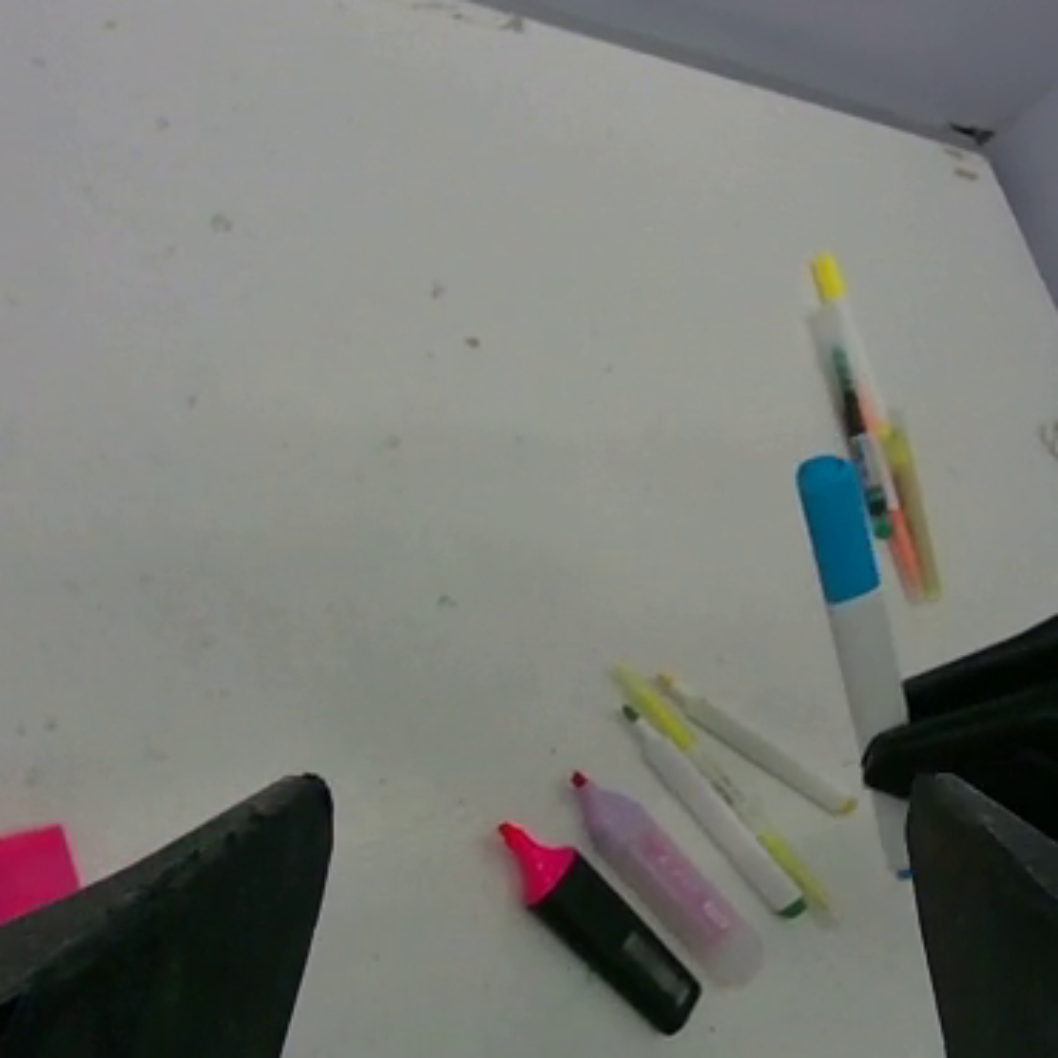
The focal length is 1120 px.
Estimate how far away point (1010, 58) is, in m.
0.84
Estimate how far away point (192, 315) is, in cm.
40.3
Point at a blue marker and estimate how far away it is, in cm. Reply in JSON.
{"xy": [825, 480], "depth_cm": 22.5}
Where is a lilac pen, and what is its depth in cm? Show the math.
Position in the image: (634, 845)
Endpoints: (573, 779), (752, 974)
Apparent size = sqrt((752 - 573)**2 + (974 - 779)**2) = 265 px
Physical size ~ 10.5 cm
Depth = focal length * physical size / apparent size = 1120 * 10.5 / 265 = 44.4 cm
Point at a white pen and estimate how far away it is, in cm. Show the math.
Position in the image: (671, 765)
Endpoints: (626, 708), (797, 914)
Apparent size = sqrt((797 - 626)**2 + (914 - 708)**2) = 268 px
Physical size ~ 11.0 cm
Depth = focal length * physical size / apparent size = 1120 * 11.0 / 268 = 46.0 cm
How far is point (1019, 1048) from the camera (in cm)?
10.3
